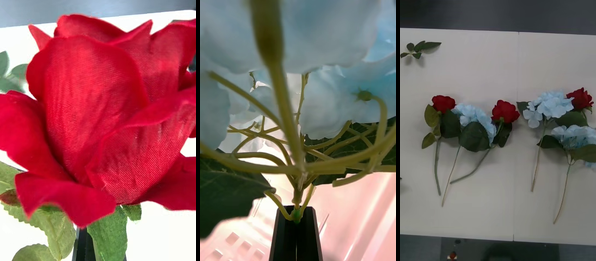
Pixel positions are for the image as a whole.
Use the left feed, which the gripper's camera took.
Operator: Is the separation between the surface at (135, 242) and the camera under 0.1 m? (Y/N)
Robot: N.
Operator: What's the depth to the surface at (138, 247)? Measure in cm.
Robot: Somewhere near 30.4 cm.
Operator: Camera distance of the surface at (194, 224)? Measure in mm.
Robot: Depth: 296 mm.
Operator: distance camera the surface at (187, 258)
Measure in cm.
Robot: About 30.5 cm from the camera.
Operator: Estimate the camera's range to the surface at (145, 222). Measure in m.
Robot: Around 0.312 m.
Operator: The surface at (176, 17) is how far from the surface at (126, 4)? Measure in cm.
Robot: About 11.8 cm, straight-line.
